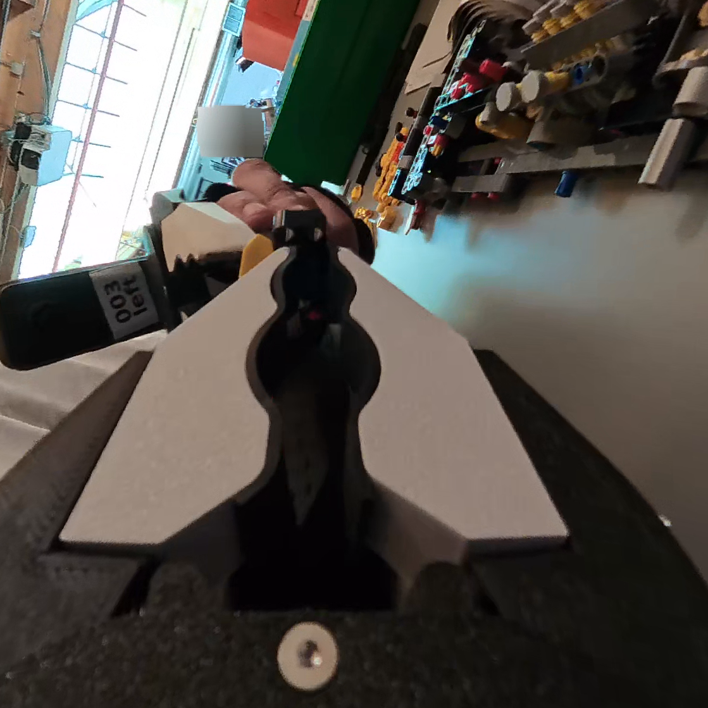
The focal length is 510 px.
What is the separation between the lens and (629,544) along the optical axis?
6.9 centimetres

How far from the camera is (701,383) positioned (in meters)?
0.119

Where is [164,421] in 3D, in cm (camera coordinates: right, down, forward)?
(-3.0, 1.0, 8.0)

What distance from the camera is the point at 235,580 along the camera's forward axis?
23.0 cm

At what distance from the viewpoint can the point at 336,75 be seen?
545mm

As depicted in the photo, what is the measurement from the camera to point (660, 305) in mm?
134

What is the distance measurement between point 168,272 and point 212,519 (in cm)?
19.9

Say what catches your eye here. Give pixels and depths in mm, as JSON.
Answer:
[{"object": "main lego assembly", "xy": [632, 85], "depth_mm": 141}]

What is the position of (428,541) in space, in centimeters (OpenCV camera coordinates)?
(0.9, 2.4, 6.9)

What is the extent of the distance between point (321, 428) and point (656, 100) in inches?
6.66

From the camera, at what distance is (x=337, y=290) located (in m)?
0.126

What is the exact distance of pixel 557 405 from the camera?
6.23 inches

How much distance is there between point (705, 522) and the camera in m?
0.110

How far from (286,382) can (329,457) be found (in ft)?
0.130
